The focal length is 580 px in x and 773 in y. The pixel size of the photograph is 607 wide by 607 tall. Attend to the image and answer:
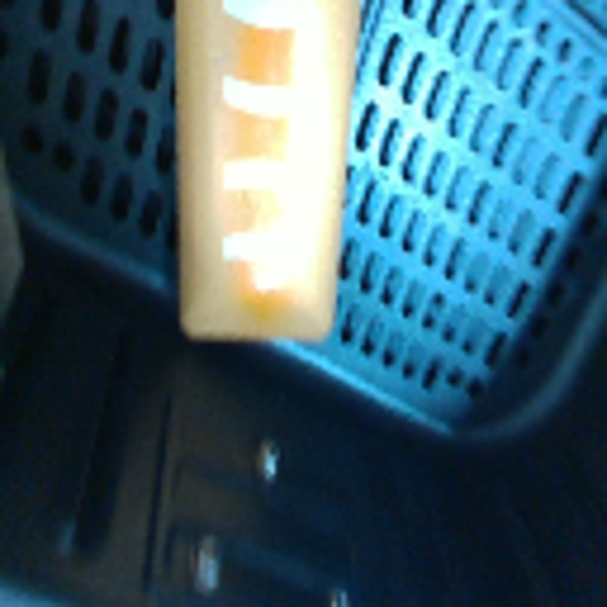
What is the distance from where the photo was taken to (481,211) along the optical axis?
0.956 ft

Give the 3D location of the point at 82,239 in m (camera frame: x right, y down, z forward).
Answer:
(-0.100, -0.021, 0.267)

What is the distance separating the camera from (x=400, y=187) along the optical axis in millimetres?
282

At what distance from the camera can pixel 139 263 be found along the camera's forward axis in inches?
10.82

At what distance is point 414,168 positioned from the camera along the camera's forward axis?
0.283m

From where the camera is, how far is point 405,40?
265 mm

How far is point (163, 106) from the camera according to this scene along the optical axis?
0.261 metres

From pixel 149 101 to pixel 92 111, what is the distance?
0.024m

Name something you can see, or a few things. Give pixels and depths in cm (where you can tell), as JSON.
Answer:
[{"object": "bread", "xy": [263, 154]}, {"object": "air fryer basket", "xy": [462, 215], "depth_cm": 28.7}]

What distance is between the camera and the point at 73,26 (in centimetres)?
24.4

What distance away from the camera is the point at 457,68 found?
0.884 ft

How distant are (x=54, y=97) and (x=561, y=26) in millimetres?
227

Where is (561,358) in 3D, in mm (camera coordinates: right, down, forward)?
(137, 22, 315)

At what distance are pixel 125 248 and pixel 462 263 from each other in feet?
0.539

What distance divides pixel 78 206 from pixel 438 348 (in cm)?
18.4
